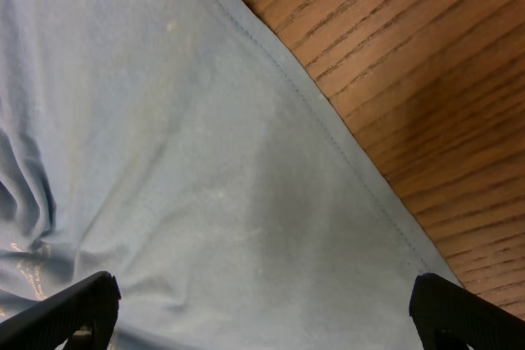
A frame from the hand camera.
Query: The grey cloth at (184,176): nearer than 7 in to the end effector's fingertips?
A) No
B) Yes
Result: B) Yes
